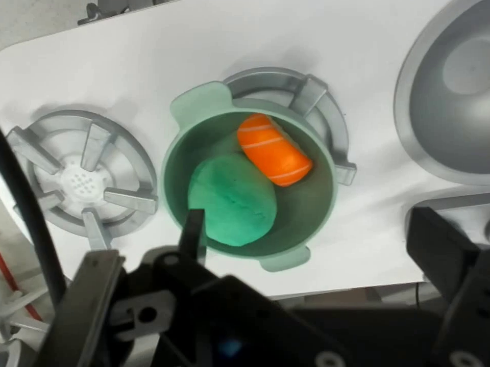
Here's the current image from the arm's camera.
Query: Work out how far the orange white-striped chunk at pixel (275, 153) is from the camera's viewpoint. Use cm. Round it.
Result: About 25 centimeters.
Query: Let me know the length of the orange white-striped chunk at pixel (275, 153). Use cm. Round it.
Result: Roughly 6 centimeters.
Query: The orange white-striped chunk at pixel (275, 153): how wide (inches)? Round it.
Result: 1 inch wide.
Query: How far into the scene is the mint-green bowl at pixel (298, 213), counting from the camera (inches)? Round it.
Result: The mint-green bowl at pixel (298, 213) sits about 11 inches away.
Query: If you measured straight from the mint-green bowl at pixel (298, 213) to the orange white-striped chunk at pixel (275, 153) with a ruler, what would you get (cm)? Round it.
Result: 6 centimeters or so.
